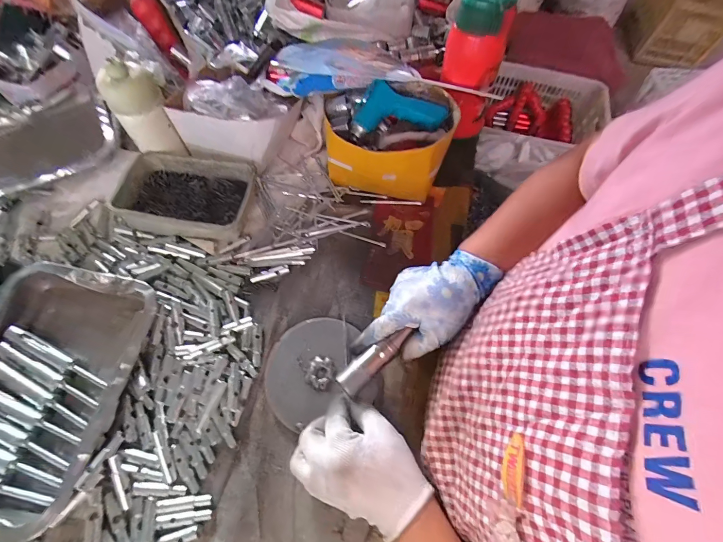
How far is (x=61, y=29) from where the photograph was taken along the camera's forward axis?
53.2cm

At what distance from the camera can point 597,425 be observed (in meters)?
0.181

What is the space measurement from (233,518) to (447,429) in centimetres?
22.3

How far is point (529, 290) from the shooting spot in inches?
9.97

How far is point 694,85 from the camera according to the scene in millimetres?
226

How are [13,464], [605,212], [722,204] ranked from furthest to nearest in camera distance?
[13,464]
[605,212]
[722,204]

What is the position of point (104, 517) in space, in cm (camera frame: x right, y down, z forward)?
(-24.5, 23.5, 31.6)

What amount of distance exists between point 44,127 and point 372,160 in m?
0.504

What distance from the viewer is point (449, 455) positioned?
28.4 cm

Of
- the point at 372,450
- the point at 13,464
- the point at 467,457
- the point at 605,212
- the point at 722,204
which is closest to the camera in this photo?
the point at 722,204

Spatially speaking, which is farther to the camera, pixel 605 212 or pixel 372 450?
pixel 372 450

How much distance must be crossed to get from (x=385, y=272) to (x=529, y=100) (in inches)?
48.39

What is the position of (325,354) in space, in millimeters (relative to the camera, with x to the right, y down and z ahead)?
(-41, 97, 384)

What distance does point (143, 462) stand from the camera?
1.111 ft

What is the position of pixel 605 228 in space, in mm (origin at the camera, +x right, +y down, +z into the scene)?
(161, -28, 219)

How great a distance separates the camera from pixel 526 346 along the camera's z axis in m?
0.236

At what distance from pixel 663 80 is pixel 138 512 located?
199.5cm

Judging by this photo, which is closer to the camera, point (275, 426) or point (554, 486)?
point (554, 486)

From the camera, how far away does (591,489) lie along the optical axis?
0.547ft

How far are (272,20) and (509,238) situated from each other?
520mm

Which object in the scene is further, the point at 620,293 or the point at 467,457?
the point at 467,457

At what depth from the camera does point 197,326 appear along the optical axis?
15.92 inches

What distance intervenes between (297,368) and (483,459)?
21.4 centimetres
